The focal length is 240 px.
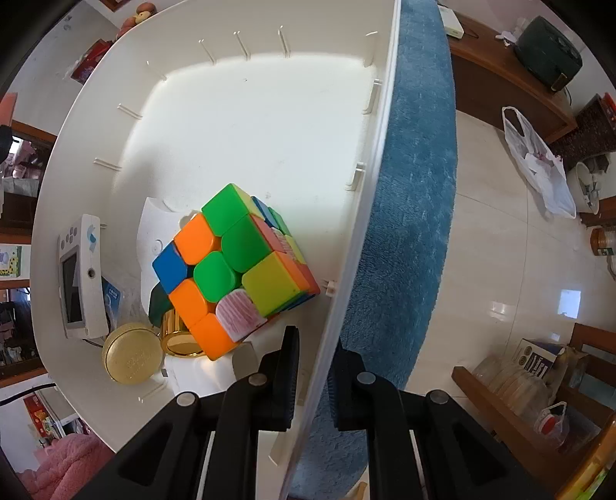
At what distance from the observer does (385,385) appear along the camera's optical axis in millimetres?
72

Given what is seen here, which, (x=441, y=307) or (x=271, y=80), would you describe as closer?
(x=271, y=80)

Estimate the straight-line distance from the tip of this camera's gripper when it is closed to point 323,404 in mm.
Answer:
52

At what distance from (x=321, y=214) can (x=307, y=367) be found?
0.312 feet

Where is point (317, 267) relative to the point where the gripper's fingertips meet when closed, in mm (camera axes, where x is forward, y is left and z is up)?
(11, -3, 39)

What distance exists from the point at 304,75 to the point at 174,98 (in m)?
0.13

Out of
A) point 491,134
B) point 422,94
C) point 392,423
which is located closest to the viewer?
point 392,423

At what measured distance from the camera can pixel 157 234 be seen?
13.6cm

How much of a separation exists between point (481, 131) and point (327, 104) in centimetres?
106.7

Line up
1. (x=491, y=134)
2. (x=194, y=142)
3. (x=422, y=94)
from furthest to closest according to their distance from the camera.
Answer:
1. (x=491, y=134)
2. (x=194, y=142)
3. (x=422, y=94)

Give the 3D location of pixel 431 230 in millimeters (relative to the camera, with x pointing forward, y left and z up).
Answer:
(131, -73, 26)

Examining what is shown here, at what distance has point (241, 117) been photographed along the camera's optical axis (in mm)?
145

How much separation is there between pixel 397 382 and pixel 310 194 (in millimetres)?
132

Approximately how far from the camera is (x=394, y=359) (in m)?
0.13

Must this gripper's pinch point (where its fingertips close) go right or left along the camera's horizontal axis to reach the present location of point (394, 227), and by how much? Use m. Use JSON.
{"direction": "right", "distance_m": 0.048}

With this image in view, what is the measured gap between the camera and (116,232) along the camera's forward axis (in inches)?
6.40

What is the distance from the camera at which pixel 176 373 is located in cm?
12.4

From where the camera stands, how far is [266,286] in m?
0.09

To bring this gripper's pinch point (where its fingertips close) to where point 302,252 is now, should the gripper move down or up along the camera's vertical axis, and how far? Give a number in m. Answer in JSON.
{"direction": "up", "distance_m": 0.048}

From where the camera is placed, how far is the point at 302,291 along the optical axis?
0.09 meters

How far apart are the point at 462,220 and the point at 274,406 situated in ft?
3.02

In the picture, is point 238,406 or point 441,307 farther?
point 441,307

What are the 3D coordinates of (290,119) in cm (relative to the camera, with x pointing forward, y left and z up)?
(14.0, 1.5, 10.6)

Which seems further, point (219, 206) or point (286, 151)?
point (286, 151)

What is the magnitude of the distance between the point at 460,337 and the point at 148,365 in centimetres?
94.1

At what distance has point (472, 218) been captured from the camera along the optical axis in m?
0.74

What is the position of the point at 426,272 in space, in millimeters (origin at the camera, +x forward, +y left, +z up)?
(132, -69, 0)
